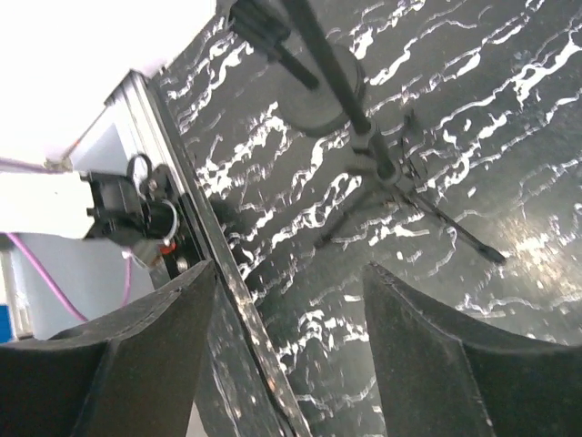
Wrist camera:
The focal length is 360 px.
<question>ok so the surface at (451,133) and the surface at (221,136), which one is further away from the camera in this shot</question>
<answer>the surface at (221,136)</answer>
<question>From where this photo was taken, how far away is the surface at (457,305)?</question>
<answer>approx. 34.7 cm</answer>
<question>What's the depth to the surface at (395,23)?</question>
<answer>approx. 41.2 cm</answer>
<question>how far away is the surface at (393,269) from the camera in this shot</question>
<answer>approx. 38.3 cm</answer>
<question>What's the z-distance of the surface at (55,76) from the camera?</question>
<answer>approx. 60.0 cm</answer>
